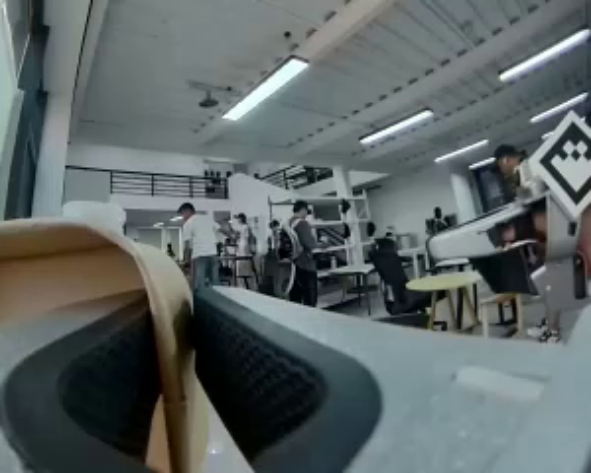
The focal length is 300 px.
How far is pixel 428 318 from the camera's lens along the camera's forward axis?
1.82m

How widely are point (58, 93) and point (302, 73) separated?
2.51 metres

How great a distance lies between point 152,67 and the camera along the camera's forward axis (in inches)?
86.70

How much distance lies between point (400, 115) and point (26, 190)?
482.0cm

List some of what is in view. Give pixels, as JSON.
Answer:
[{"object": "thin tan wall", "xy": [172, 379]}]

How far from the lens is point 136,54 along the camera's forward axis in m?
1.95

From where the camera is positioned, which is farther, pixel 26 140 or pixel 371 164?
pixel 371 164

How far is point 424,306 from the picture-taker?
9.943ft

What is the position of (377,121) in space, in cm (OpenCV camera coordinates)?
(130.4, -164.3, 443.7)

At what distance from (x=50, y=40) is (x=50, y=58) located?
0.722 feet

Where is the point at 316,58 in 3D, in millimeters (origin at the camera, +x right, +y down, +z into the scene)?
(272, -1506, 2358)

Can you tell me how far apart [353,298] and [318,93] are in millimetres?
3160

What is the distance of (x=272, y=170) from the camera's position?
5.18 meters

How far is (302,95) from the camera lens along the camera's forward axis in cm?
336.9

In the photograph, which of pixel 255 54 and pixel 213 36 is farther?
pixel 255 54

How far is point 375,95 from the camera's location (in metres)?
3.76

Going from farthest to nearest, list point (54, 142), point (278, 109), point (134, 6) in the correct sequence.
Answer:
point (278, 109) → point (54, 142) → point (134, 6)

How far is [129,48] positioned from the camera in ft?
6.04
